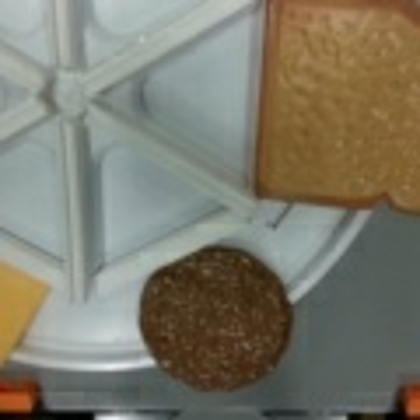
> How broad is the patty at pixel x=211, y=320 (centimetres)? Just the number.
6.8
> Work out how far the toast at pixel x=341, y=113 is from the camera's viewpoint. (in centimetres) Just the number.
20.6
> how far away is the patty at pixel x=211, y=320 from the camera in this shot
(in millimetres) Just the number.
253
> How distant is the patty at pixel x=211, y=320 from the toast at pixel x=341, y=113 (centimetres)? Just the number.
11.3
